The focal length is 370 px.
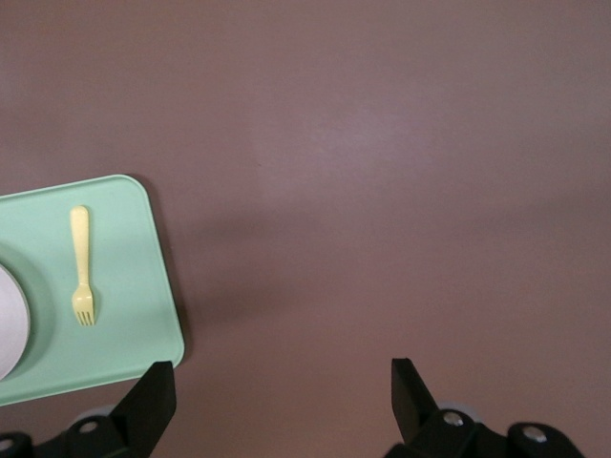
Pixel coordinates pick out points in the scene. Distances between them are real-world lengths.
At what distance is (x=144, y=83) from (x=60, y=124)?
0.116 meters

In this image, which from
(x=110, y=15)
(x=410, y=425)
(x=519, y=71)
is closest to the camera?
(x=410, y=425)

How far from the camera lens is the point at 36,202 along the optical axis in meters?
0.460

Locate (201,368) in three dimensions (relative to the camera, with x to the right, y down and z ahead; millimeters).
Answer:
(-145, 189, 503)

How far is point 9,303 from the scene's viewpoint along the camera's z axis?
472 millimetres

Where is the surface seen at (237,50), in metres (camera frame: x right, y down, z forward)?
(-0.087, -0.222, 0.451)

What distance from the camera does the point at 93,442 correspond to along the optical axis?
9.6cm

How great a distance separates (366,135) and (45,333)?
0.494m

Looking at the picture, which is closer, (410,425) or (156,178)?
(410,425)

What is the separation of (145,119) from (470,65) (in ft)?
1.362

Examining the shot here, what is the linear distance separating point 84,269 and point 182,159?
191mm

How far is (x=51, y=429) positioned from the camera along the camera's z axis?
0.505 meters

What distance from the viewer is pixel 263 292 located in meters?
0.493

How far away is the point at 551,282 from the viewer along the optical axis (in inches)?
20.09

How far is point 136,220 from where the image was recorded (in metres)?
0.470

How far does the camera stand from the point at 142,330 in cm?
48.9

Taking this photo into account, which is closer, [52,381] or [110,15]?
[110,15]
